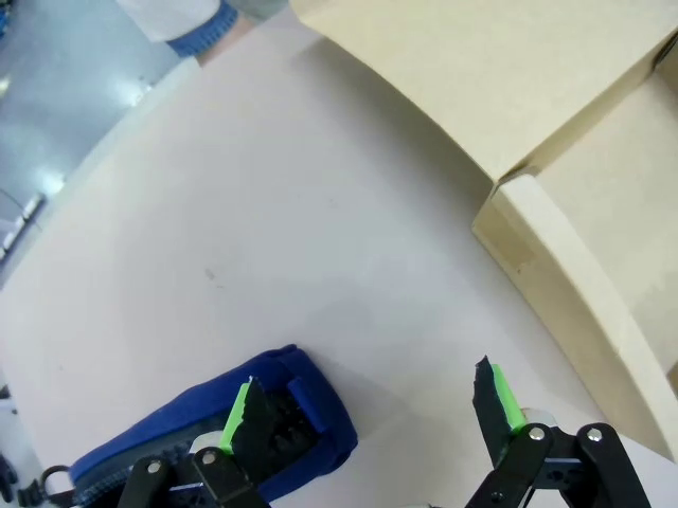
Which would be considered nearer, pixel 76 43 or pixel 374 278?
pixel 374 278

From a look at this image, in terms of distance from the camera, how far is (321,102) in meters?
0.278

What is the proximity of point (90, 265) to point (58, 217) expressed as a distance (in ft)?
0.256

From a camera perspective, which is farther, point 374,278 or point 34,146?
point 34,146

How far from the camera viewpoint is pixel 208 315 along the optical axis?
269 mm

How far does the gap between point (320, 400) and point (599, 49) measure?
0.254 meters

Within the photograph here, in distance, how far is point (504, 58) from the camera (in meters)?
0.175

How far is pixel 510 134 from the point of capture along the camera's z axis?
164mm

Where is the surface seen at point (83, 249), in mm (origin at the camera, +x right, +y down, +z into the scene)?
(-236, -10, 299)

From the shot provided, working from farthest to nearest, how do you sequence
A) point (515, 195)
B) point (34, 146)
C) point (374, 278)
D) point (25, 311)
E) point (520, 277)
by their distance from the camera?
point (34, 146) > point (25, 311) > point (374, 278) > point (520, 277) > point (515, 195)

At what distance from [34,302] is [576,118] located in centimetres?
47.5

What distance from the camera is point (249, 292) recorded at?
266 millimetres

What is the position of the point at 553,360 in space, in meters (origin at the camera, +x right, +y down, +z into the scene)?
(0.144, 0.068, 0.224)

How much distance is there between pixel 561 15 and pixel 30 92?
1.795 metres

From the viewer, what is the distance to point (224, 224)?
0.276 meters

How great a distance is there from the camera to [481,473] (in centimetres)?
22.1

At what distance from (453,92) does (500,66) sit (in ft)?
0.110

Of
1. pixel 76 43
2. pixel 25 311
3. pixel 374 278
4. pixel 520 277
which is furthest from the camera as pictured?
pixel 76 43

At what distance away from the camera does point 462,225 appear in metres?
0.248

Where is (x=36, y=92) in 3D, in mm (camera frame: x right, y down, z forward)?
(-1258, -696, 1123)

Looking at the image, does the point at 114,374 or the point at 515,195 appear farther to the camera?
the point at 114,374

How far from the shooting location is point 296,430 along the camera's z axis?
0.172 metres

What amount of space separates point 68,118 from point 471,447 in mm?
1772
